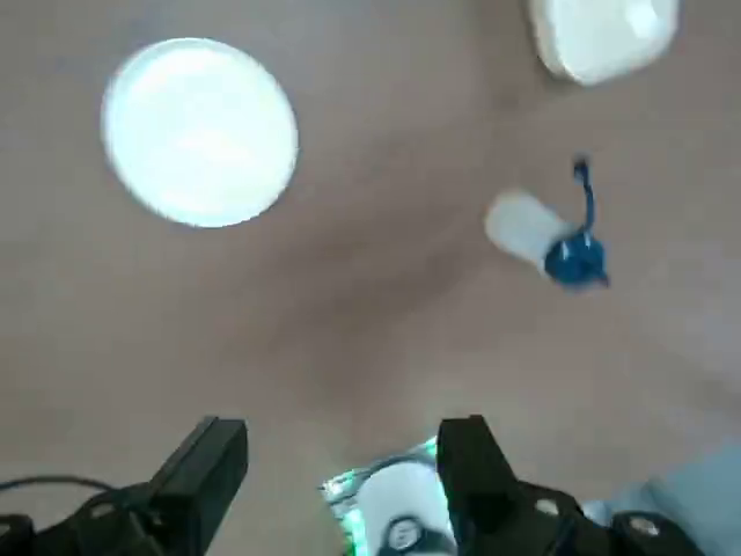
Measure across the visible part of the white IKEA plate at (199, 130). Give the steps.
Real span ≈ 18.3 cm
Opposite edges: (200, 38), (200, 226)
Apparent span = 226 − 38 = 188 px
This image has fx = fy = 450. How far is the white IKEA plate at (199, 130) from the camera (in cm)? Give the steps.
Depth = focal length × real span ÷ apparent span = 450 × 18.3 ÷ 188 = 43.8 cm
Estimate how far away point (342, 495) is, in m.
0.707
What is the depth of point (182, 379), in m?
0.582
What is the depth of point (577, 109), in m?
0.515
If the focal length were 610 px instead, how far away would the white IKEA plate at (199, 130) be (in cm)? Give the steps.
Depth = focal length × real span ÷ apparent span = 610 × 18.3 ÷ 188 = 59.4 cm
